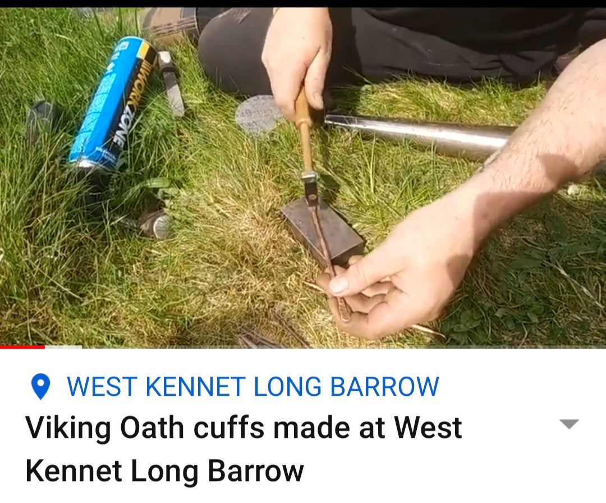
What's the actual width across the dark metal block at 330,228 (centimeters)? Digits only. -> 5.3
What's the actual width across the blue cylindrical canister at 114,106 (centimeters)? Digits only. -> 5.3
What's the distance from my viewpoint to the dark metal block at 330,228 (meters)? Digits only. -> 1.064
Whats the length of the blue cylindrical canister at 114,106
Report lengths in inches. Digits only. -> 6.7
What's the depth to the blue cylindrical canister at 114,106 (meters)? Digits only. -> 1.129
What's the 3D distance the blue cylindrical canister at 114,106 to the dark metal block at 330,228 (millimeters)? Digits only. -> 300
